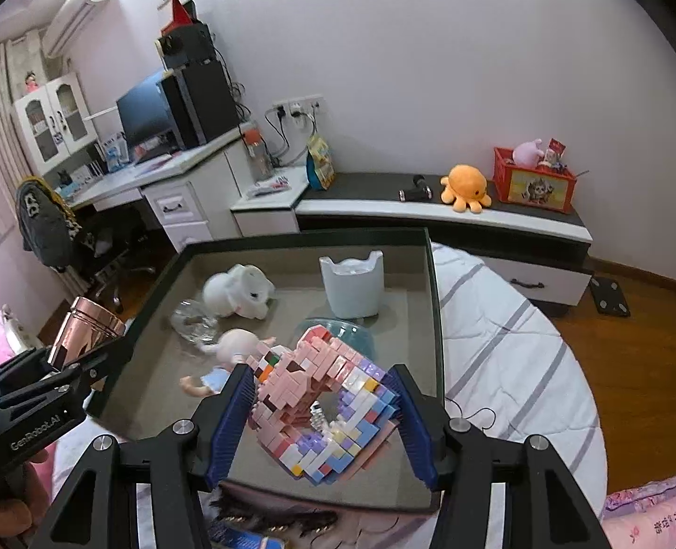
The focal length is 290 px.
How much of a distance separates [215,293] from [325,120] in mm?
1165

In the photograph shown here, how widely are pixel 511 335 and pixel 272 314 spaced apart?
233 millimetres

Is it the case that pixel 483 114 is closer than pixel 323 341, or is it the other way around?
pixel 323 341

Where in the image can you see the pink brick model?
(320,409)

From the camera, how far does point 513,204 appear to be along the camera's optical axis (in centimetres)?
94.4

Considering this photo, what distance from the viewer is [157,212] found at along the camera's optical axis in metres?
1.08

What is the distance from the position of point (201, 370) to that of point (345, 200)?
3.142 feet

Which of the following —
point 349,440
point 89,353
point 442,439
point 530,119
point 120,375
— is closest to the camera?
point 442,439

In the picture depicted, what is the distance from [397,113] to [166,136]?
1.24 meters

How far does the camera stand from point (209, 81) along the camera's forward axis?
95.7 centimetres

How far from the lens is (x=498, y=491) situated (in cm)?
13.1

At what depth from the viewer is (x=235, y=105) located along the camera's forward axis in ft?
3.75

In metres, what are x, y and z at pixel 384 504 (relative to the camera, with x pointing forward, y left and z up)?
(0.142, -0.034, -0.147)

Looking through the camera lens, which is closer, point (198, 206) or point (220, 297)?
point (220, 297)

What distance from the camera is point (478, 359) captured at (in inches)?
8.42

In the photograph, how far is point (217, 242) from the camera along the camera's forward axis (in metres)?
0.31

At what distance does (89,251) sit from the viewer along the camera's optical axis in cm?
123.7

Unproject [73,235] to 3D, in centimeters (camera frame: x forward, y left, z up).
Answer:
(109.8, 146.1, 25.9)
